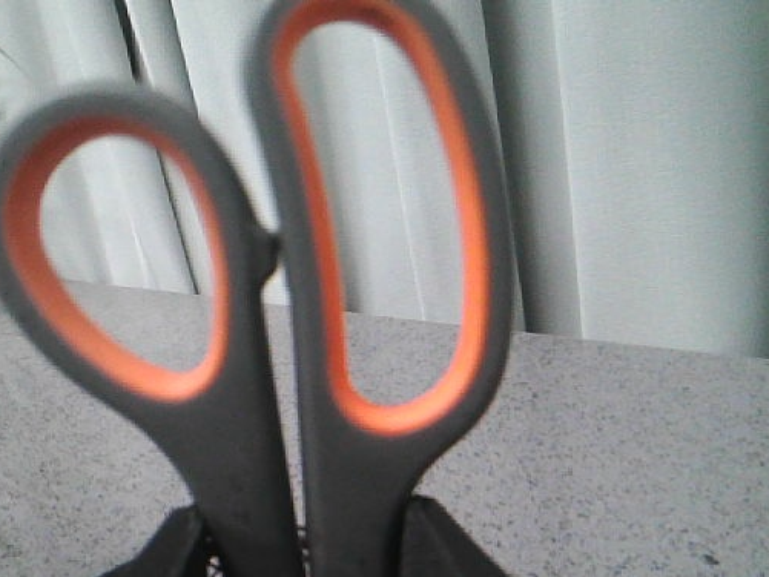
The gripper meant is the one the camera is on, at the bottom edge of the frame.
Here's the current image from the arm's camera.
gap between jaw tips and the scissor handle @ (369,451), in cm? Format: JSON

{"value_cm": 2.5}

